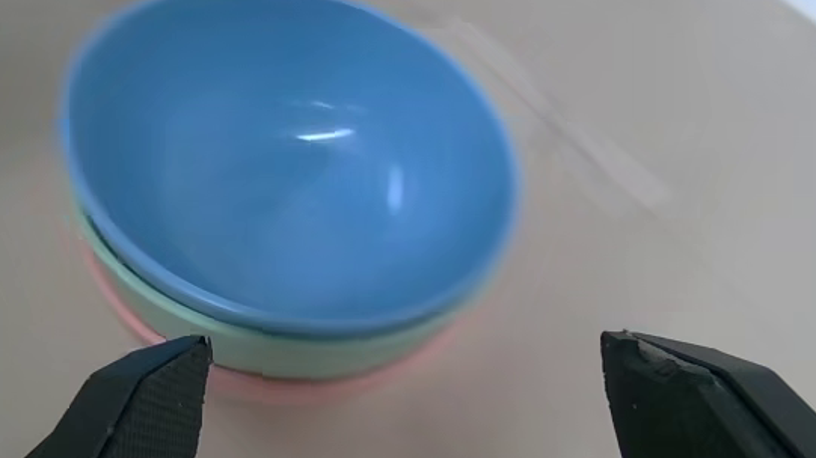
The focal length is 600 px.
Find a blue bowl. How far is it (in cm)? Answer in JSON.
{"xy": [361, 216], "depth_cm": 25.2}
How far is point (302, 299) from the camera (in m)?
0.229
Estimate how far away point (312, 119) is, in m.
0.256
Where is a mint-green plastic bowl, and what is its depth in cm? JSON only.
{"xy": [243, 348], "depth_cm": 17.1}
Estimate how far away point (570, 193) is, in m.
0.329
